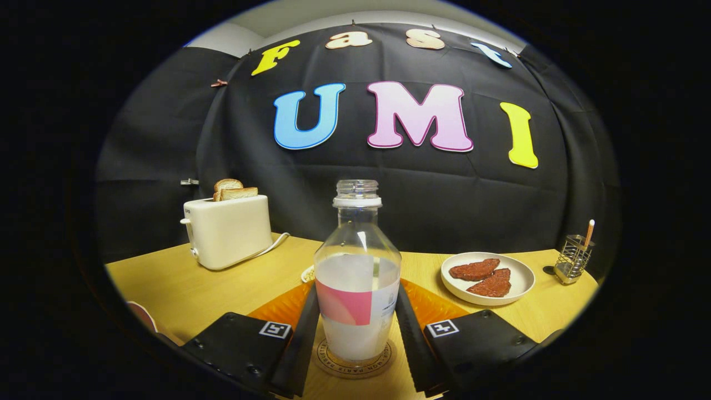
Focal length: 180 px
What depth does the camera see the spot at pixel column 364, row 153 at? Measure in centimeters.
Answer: 54.2
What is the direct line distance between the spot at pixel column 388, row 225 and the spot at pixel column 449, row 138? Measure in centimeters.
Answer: 36.7
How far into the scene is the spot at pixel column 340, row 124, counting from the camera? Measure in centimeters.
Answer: 54.8
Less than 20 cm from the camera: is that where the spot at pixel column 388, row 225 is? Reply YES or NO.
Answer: NO
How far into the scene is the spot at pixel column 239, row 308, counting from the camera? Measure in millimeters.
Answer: 185
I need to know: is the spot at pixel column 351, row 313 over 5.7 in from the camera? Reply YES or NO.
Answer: NO
